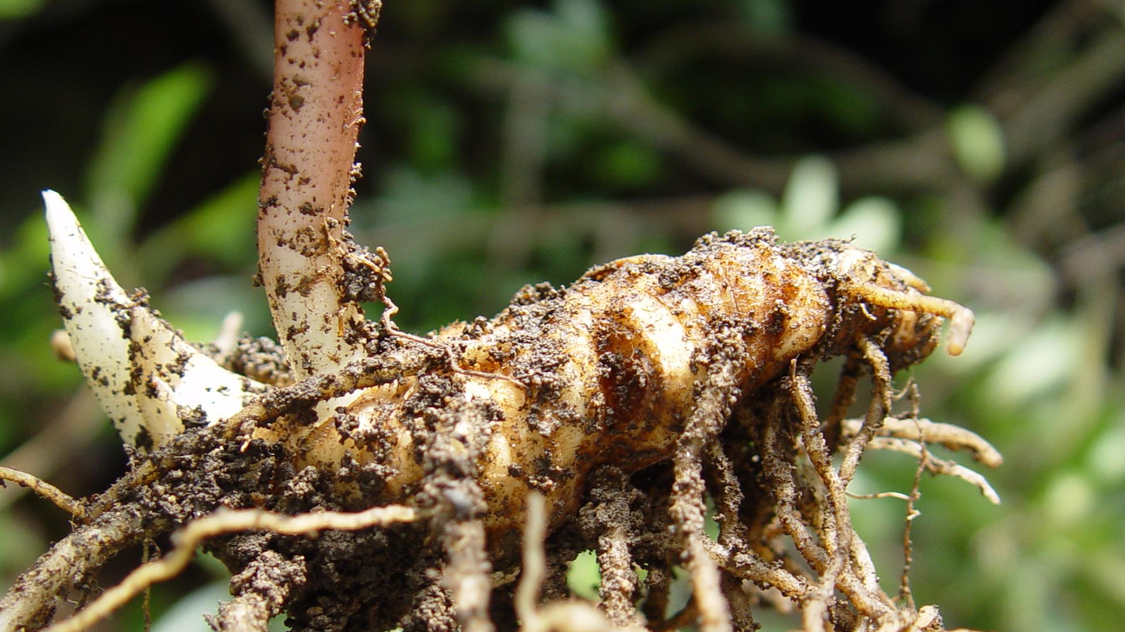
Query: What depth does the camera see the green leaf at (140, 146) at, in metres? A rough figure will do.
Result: 0.29 metres
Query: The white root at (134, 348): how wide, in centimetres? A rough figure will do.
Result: 1 centimetre
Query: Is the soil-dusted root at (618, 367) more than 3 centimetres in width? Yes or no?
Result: No
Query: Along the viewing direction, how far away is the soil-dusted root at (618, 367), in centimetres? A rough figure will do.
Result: 13 centimetres
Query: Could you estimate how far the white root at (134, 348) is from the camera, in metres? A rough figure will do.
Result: 0.13 metres
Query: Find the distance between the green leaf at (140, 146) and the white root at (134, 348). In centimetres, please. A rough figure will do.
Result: 18 centimetres
